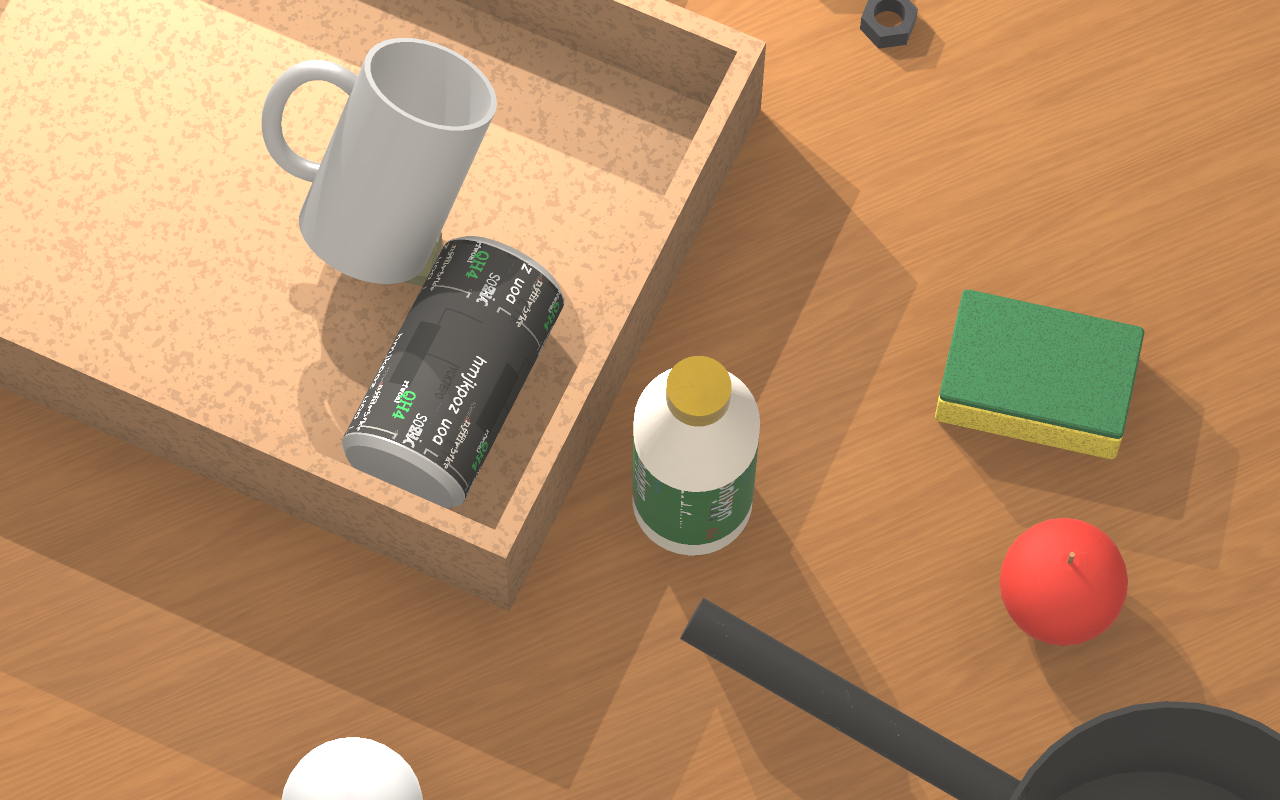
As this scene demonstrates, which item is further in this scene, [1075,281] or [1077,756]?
[1075,281]

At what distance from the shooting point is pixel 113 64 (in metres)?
2.097

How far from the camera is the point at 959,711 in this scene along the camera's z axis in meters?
1.972

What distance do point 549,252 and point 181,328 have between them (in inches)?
7.41

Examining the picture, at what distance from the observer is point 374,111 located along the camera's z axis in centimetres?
194.8

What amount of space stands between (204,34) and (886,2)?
352mm

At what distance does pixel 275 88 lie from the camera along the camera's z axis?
1.980m

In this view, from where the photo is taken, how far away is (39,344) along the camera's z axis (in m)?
1.959

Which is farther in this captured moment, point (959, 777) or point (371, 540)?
point (371, 540)

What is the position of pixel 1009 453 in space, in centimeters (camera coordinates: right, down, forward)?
(18.3, 2.6, 202.3)

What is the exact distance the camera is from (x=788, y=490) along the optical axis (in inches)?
79.31

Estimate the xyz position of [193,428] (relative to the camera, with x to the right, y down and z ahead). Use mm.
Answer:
(-214, 14, 1954)

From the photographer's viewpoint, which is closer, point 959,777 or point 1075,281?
point 959,777

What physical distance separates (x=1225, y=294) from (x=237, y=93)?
51.2cm

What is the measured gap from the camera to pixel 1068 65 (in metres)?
2.105

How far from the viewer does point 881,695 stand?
1.975m

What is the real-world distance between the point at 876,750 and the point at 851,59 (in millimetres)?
413
